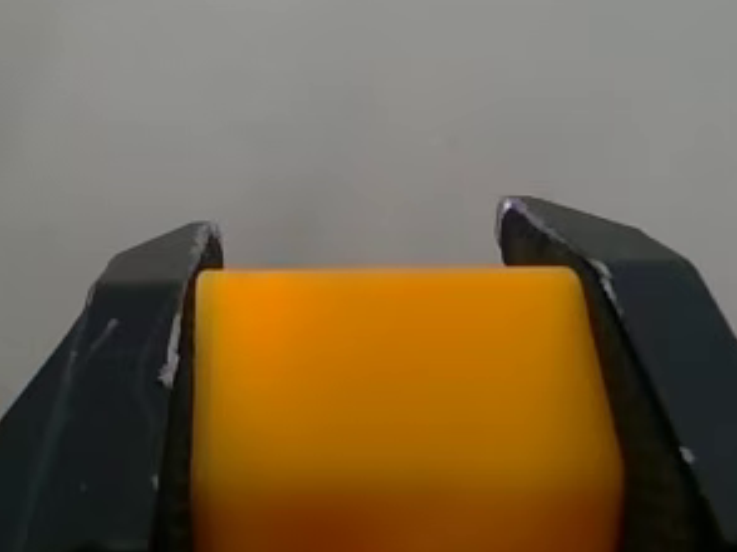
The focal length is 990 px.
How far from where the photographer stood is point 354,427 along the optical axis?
6.9 centimetres

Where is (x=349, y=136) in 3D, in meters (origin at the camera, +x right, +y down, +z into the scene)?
(-0.003, -0.023, 0.163)

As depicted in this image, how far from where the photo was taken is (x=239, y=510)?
0.068 metres

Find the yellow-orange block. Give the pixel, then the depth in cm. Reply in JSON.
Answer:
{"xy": [402, 462], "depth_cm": 6.8}

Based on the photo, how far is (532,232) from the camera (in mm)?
89

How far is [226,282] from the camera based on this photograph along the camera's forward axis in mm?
76

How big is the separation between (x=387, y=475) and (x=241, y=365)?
13 millimetres

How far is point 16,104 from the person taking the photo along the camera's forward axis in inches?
6.56

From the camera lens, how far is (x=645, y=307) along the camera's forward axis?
0.071 metres

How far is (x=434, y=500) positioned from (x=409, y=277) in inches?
0.63

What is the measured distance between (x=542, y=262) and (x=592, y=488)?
2.4cm

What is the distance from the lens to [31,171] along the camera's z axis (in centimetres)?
16.1

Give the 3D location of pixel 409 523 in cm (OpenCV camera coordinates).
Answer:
(0.3, 1.7, 6.9)

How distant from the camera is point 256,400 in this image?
70 mm
